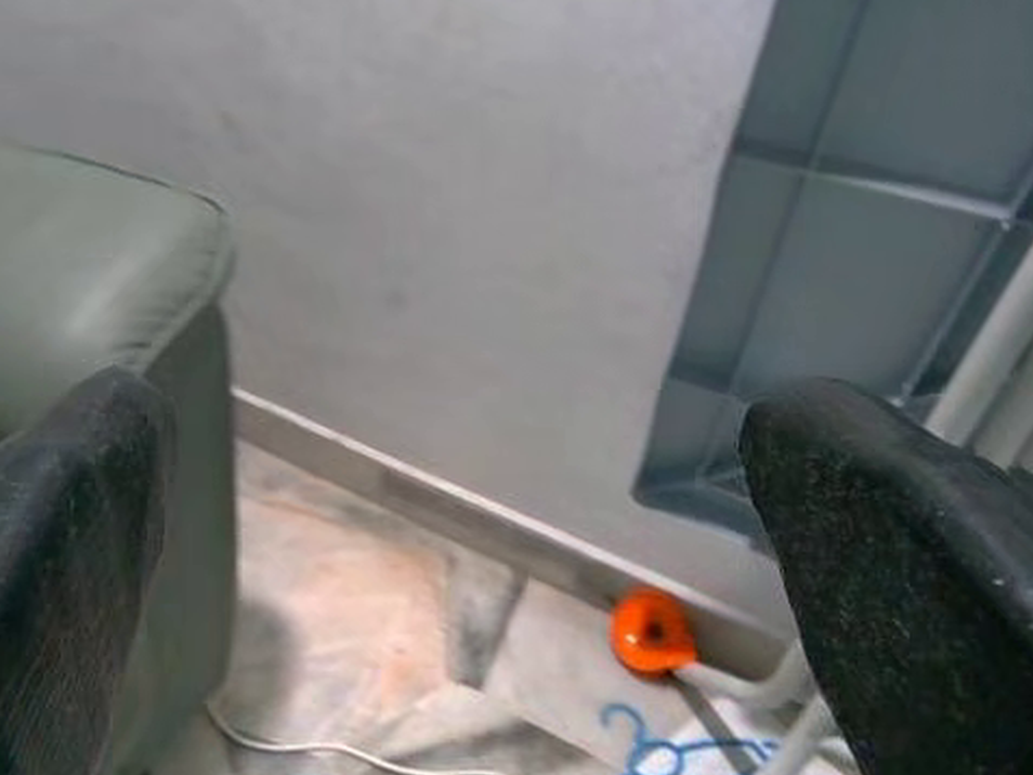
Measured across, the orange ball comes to 86 millimeters.
